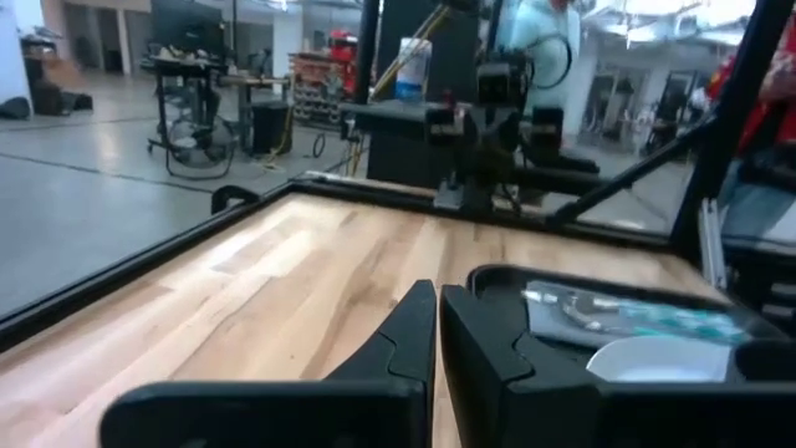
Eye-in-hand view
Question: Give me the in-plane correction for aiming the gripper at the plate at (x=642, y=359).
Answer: Right: 203 mm, down: 175 mm

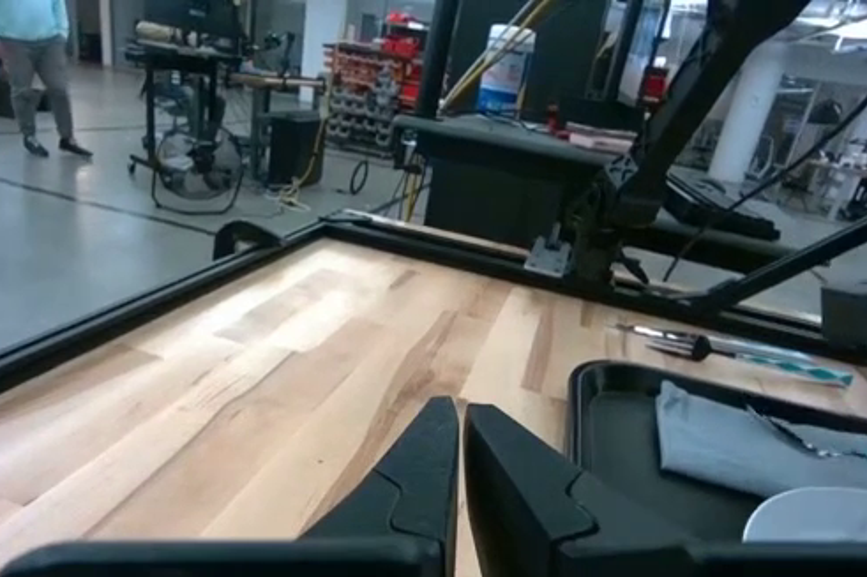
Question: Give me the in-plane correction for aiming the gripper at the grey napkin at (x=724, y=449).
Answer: Right: 231 mm, down: 184 mm

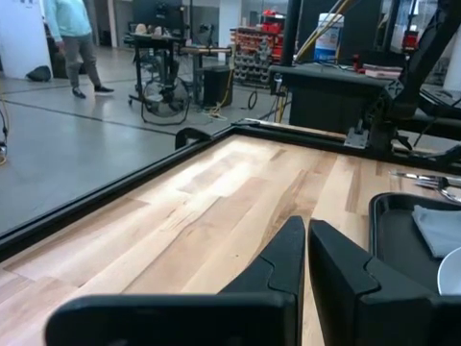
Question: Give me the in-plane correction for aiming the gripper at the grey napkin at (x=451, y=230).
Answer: Right: 243 mm, down: 173 mm

